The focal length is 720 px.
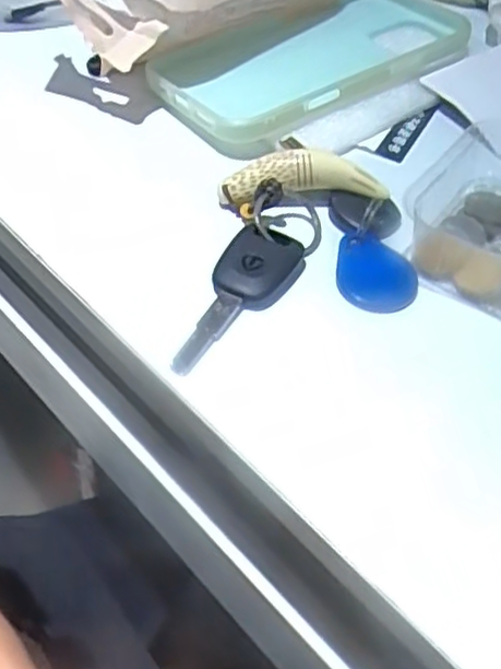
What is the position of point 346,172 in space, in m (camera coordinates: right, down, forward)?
(0.040, -0.068, 0.300)

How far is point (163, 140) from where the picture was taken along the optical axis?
46.2cm

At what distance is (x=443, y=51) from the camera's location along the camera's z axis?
0.363 m

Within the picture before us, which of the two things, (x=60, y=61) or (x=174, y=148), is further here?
(x=174, y=148)

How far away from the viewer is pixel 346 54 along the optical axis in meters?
0.397

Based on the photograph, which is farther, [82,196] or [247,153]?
[82,196]

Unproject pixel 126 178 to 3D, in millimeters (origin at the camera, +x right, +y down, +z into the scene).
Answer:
(-89, -111, 516)

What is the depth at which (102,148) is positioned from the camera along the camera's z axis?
0.495 m

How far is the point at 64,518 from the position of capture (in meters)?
0.574

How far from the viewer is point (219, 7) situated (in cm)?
34.8

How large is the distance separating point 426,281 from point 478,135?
0.073 metres

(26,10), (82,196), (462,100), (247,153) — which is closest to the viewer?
(247,153)

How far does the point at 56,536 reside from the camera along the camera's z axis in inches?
22.33

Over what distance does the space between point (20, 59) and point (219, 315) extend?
9.67 inches

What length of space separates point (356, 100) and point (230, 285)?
0.137 meters

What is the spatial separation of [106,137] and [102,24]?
15.2 centimetres

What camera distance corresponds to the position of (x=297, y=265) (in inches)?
11.08

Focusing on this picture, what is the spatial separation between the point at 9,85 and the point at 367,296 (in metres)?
0.292

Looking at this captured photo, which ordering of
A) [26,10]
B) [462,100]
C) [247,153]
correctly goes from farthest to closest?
[26,10] > [462,100] > [247,153]

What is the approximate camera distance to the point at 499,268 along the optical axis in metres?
0.274

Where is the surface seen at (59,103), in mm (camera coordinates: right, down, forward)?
(-120, -146, 453)

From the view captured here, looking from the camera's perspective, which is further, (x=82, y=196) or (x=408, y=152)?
(x=82, y=196)

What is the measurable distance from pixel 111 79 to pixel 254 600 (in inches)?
10.43
